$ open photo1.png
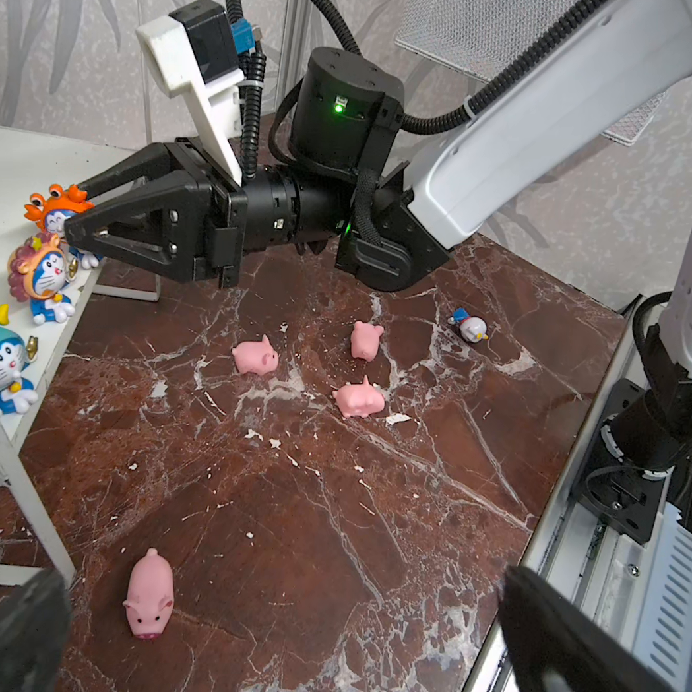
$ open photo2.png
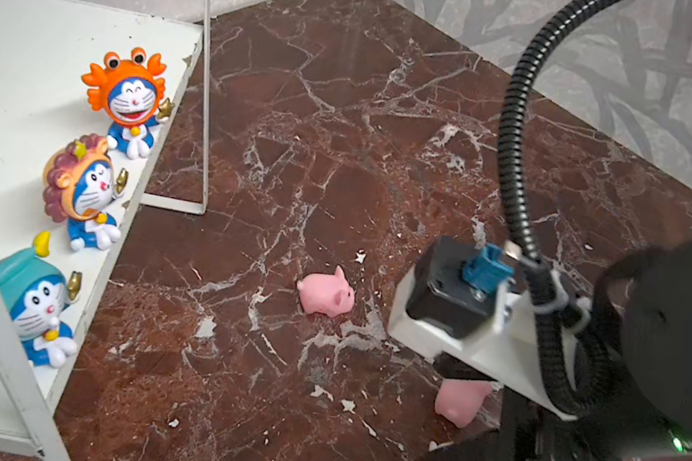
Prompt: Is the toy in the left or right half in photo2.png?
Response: left

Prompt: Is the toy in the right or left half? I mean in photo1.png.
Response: left

